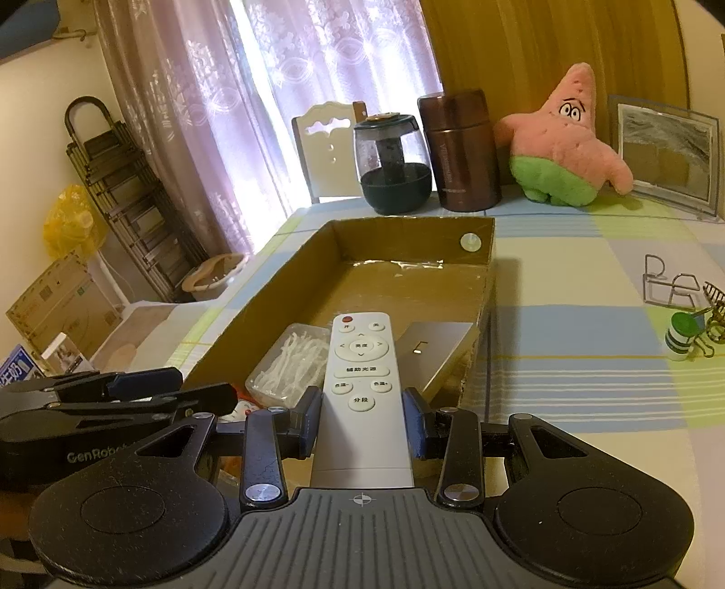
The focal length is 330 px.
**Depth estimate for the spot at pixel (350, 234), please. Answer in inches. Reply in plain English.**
Judging by eye, the spot at pixel (350, 234) is 17.3 in from the camera.

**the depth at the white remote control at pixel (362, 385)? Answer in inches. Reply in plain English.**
The estimated depth of the white remote control at pixel (362, 385) from the camera is 5.5 in.

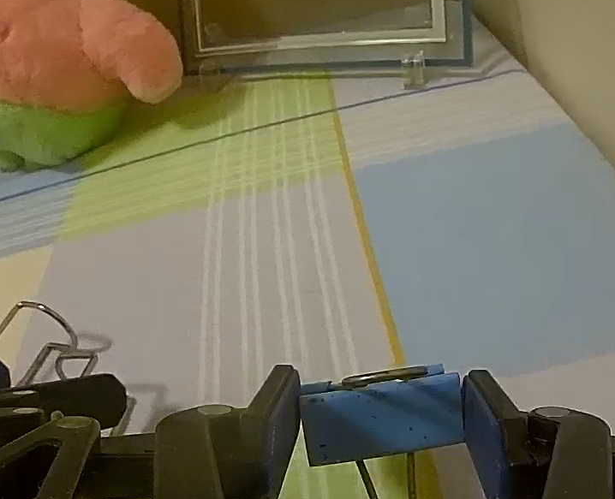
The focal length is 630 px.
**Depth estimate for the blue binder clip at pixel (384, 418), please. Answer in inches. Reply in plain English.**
Judging by eye, the blue binder clip at pixel (384, 418) is 5.1 in from the camera.

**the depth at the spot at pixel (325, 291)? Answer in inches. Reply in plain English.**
The estimated depth of the spot at pixel (325, 291) from the camera is 10.3 in.

